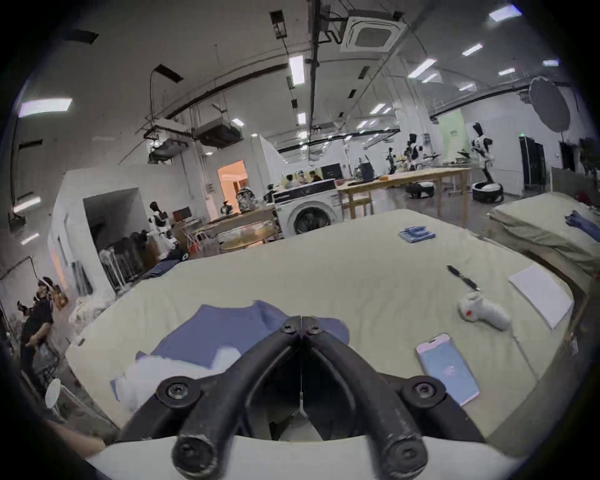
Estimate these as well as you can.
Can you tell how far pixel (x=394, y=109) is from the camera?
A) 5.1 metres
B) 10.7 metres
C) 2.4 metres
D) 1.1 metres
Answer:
A
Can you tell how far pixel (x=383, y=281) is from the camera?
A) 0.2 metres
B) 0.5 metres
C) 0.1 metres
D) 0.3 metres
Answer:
B
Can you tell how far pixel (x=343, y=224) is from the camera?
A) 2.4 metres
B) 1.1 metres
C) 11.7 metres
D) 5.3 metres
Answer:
B
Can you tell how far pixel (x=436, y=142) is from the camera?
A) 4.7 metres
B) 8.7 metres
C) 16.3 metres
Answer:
A
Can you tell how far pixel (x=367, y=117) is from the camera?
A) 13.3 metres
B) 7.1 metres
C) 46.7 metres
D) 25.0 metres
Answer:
B
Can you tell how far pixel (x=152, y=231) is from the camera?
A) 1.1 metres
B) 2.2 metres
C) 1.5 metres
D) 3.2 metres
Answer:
D
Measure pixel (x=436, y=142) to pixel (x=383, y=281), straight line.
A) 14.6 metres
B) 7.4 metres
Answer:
B
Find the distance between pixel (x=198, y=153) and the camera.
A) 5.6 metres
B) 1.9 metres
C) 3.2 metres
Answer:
A
